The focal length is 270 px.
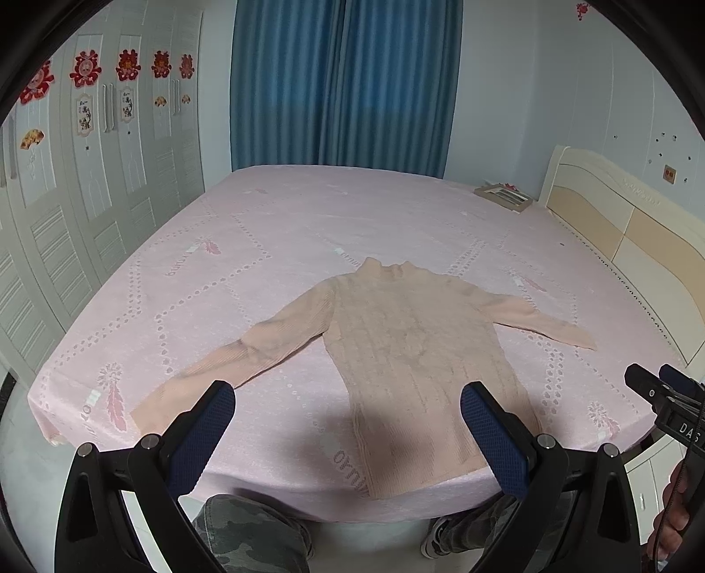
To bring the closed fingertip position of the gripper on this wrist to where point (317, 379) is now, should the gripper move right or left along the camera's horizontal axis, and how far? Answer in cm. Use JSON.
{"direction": "left", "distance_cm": 4.9}

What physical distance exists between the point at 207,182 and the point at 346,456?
2.731 m

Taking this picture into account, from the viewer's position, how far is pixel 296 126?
1868 millimetres

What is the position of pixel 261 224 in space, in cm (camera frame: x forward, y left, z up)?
(86.0, 29.3, 27.6)

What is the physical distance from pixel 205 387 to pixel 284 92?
2.263 metres

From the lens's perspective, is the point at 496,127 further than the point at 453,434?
Yes

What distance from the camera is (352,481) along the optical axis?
307 millimetres

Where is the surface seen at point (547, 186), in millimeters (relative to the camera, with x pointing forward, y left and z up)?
(1496, -1501, 907)

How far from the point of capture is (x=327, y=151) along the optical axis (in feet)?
6.540

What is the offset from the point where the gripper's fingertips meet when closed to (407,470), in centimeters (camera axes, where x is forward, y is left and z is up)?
(18.6, -8.1, -18.8)

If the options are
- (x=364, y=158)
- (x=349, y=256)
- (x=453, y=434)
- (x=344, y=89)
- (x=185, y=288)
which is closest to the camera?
(x=453, y=434)

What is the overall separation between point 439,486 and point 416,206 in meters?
1.058

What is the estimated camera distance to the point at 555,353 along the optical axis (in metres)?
0.500

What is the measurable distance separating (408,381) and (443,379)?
6.2 centimetres

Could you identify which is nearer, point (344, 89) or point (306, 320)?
point (306, 320)

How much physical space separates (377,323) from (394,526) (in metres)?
0.620

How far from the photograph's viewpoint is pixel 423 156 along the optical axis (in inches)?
78.91

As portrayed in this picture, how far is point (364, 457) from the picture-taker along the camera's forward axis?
13.01 inches

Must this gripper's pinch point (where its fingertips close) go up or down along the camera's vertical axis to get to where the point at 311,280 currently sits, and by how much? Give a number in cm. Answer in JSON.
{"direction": "up", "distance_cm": 9.5}

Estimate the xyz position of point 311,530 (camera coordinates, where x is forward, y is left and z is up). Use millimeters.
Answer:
(574, 104, -639)

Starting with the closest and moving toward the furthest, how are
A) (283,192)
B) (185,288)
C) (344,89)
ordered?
(185,288), (283,192), (344,89)

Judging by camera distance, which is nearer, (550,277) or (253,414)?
(253,414)

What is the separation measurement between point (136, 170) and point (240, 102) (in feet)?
3.438

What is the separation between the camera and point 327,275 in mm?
657

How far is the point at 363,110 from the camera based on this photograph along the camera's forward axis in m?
1.777

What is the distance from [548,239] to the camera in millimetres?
1062

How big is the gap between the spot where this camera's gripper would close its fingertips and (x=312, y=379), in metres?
0.314
